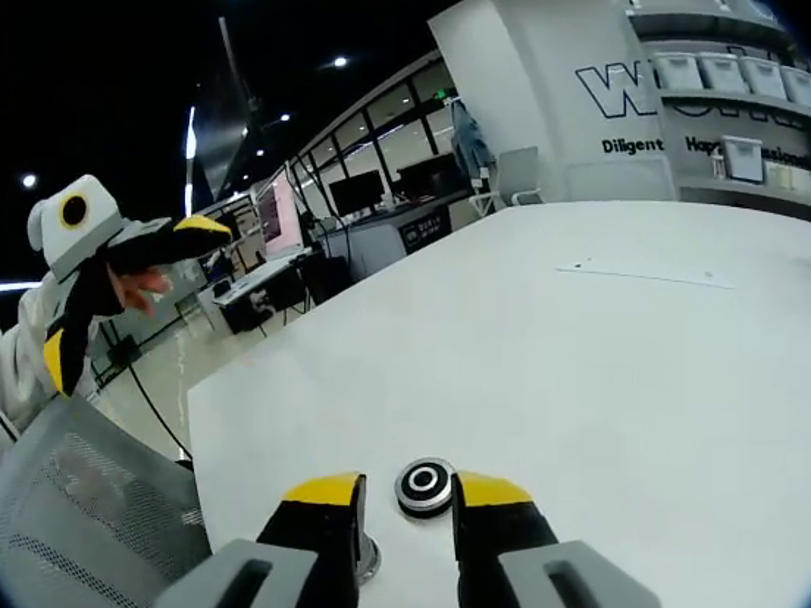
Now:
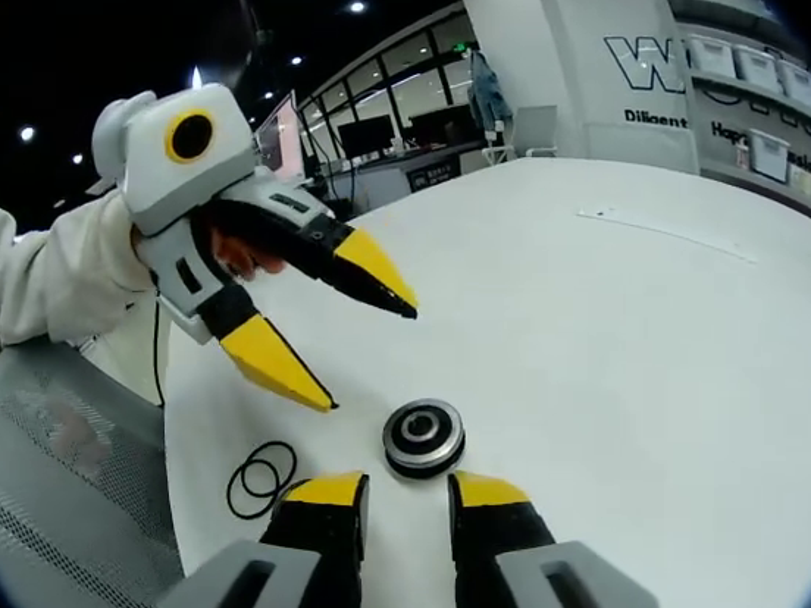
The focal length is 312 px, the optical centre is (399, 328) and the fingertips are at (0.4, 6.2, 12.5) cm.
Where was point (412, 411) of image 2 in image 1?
[416, 468]
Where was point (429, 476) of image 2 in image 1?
[433, 516]
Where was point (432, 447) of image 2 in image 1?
[434, 494]
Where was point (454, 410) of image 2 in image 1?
[450, 465]
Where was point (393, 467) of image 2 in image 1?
[402, 510]
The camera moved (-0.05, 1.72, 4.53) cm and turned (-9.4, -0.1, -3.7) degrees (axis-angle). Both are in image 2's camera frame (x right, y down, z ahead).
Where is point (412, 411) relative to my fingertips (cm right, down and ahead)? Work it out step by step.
Same point in image 1: (416, 468)
Lens distortion: small
Without the rotation = (416, 468) rotated by (9.4, 0.1, 3.7) degrees = (409, 411)
Disparity in x = 409 − 412 = -3 px, too small to triangulate
Estimated depth ≈ 16.1 cm
Right of the camera = (x − centre x) × depth / focal length = (412 − 399) × 16.1 / 312 = 0.7 cm
Down from the camera = (y − centre y) × depth / focal length = (411 − 328) × 16.1 / 312 = 4.3 cm
From the fingertips = (right, down, depth) − fingertips = (0.7, 4.3, 16.1) − (0.4, 6.2, 12.5) = (0.3, -1.9, 3.6) cm
Between the fingers? no
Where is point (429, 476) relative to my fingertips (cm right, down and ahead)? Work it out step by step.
Same point in image 1: (433, 516)
Lens distortion: too large to triangulate
Estimated depth ≈ 14.2 cm
Right of the camera ≈ 1.5 cm
Down from the camera ≈ 7.4 cm
From the fingertips = (right, down, depth) − fingertips = (1.5, 7.4, 14.2) − (0.4, 6.2, 12.5) = (1.1, 1.2, 1.7) cm
Between the fingers? no
